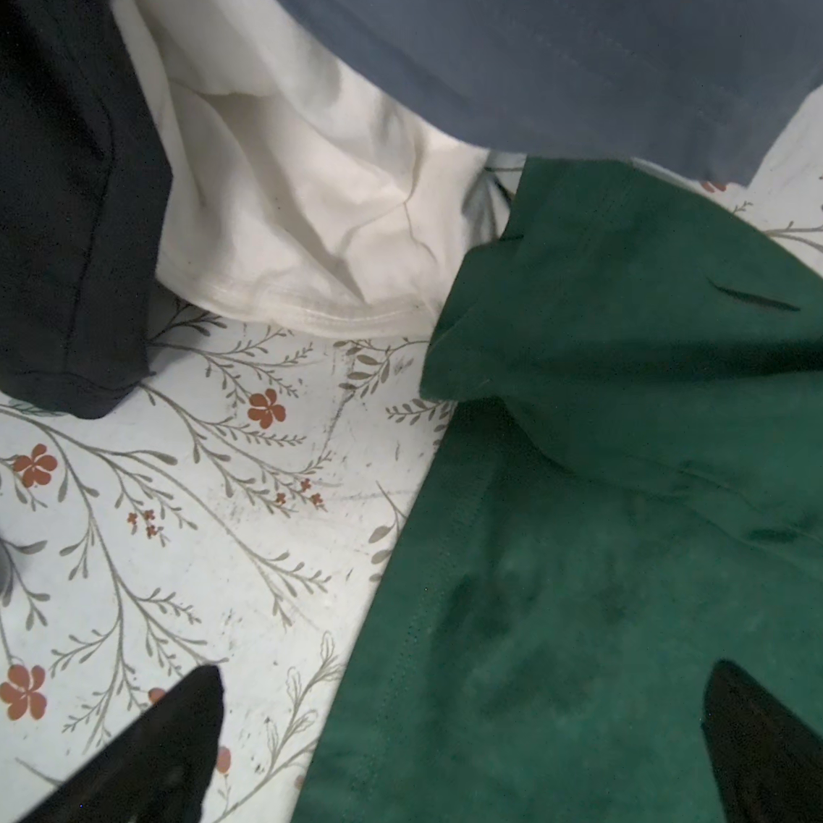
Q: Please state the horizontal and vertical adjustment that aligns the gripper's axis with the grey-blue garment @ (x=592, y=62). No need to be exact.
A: Right 3 centimeters / up 10 centimeters
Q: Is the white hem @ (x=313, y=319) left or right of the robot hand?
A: Left
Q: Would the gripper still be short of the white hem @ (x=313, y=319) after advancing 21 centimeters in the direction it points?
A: No
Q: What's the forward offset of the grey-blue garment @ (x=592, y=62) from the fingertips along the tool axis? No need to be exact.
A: 5 centimeters
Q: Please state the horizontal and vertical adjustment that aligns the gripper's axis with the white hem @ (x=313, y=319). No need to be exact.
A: Left 5 centimeters / up 4 centimeters
